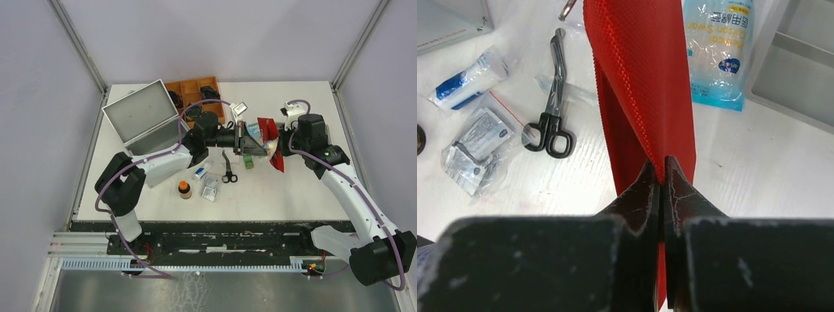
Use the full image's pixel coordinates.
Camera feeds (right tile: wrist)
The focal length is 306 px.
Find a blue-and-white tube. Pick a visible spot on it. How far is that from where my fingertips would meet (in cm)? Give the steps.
Where the fingertips would meet: pixel (663, 161), depth ~ 14.9 cm
Blue-and-white tube: pixel (468, 79), depth ~ 33.5 cm
Ahead = object depth - fingertip depth = 33.5 - 14.9 = 18.6 cm
Right of the fingertips ~ -21.9 cm
Down from the fingertips ~ -7.0 cm
Distance = sqrt(ahead**2 + right**2 + down**2) = sqrt(18.6**2 + (-21.9)**2 + (-7.0)**2) = 29.6 cm
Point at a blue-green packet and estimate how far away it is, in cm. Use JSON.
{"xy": [725, 26], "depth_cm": 31.9}
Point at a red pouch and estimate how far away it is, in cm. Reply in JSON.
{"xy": [640, 56], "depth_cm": 10.3}
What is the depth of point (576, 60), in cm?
35.5
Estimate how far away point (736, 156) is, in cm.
33.1
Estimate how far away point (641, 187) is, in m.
0.10
